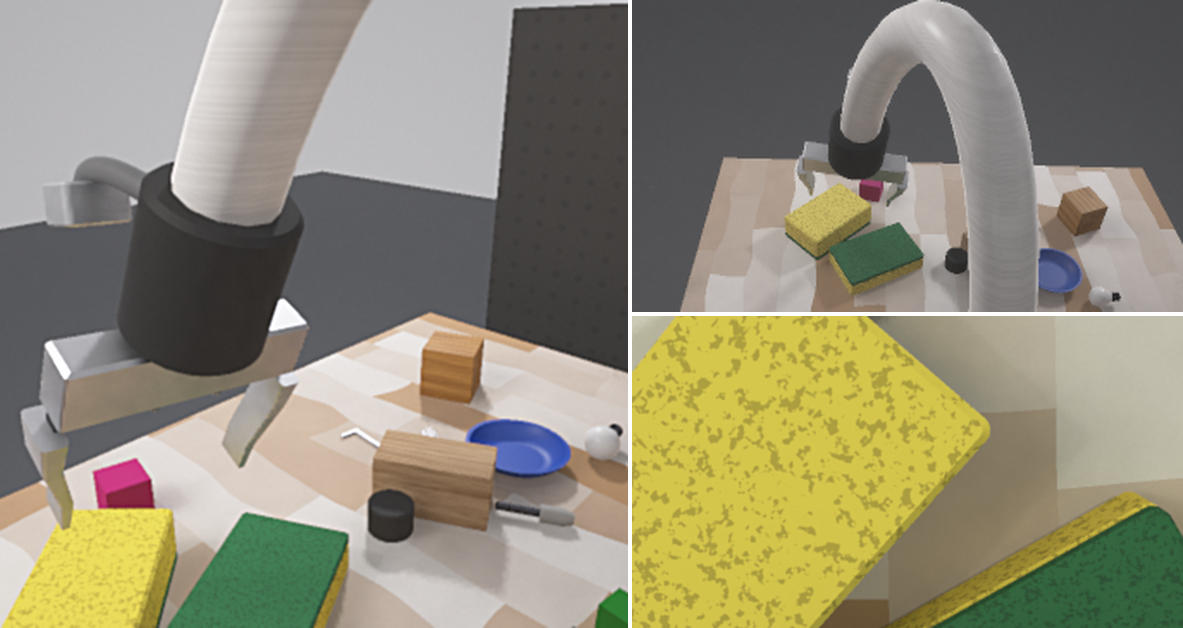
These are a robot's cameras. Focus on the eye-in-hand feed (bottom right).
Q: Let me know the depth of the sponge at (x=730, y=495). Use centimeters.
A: It's roughly 18.4 centimeters from the lens.
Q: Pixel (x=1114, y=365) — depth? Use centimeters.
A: The camera is 22.0 centimeters from pixel (x=1114, y=365).
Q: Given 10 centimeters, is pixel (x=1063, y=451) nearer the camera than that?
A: no
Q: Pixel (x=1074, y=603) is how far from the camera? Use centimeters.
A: Estimated at 20.1 centimeters.
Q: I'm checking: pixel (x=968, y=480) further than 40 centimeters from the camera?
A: no
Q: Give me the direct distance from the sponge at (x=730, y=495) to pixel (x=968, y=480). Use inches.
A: 2.7 inches or so.
